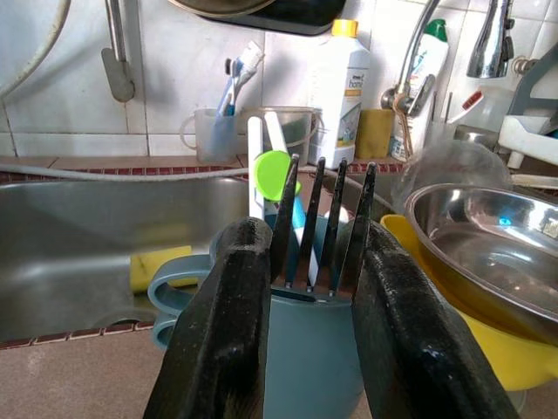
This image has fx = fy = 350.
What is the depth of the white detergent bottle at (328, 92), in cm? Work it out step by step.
Physical size: about 8.3 cm
Opposite edges: (310, 89), (361, 98)
Size in pixels = sqrt((361 - 310)^2 + (98 - 89)^2) = 52 px
Distance = focal length * physical size / size in pixels = 350 * 8.3 / 52 = 55.9 cm
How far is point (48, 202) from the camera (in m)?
0.48
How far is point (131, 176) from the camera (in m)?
0.49
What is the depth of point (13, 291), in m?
0.46
